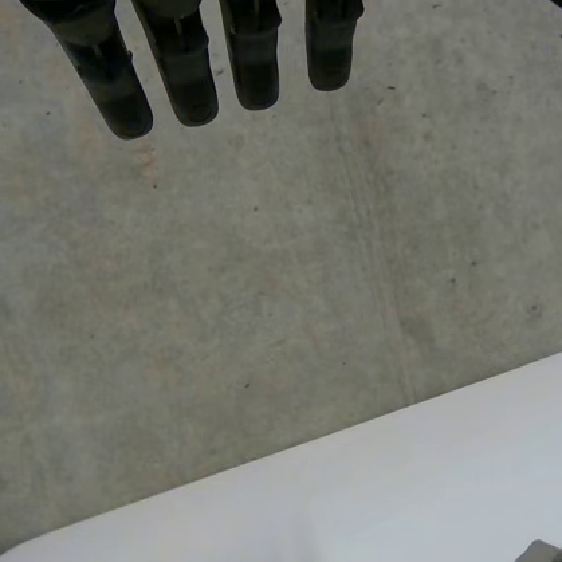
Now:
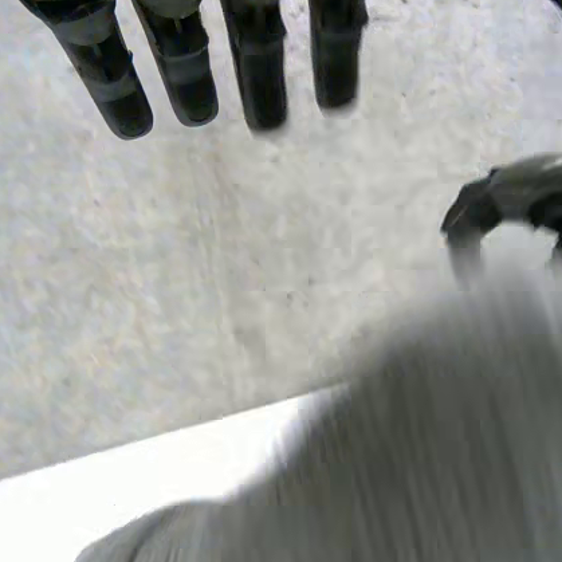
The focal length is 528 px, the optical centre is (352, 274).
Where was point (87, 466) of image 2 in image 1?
[278, 466]
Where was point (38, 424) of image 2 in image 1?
[227, 426]
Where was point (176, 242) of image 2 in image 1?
[335, 237]
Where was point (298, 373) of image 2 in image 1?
[467, 360]
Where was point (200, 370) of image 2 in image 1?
[370, 365]
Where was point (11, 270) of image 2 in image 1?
[187, 283]
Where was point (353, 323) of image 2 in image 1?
[522, 303]
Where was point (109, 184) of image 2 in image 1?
[265, 187]
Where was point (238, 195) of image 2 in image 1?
[391, 180]
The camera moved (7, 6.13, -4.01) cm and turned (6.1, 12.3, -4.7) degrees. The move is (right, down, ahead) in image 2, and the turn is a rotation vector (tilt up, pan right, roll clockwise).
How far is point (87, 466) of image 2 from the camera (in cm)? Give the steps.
Match in image 1: (278, 466)
Lens distortion: small
With the camera's turn undone = (278, 466) rotated by (-6.1, -12.3, 4.7) degrees = (130, 534)
Shift in y = 534 - 466 = 68 px
Pixels from centre = 534 - 274 = 260 px
Depth = (focal length × move down - pixels from centre × move ahead) / shift = (528 × 6.13 - 260 × (-4.01)) / 68 = (3236.64 - (-1042.6)) / 68 = 4279.24 / 68 = 62.9 cm
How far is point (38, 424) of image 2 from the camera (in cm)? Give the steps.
Match in image 1: (227, 426)
Lens distortion: small
With the camera's turn undone = (227, 426) rotated by (-6.1, -12.3, 4.7) degrees = (75, 488)
Shift in y = 488 - 424 = 64 px
Pixels from centre = 488 - 274 = 214 px
Depth = (focal length × move down - pixels from centre × move ahead) / shift = (528 × 6.13 - 214 × (-4.01)) / 64 = (3236.64 - (-858.14)) / 64 = 4094.78 / 64 = 64.0 cm
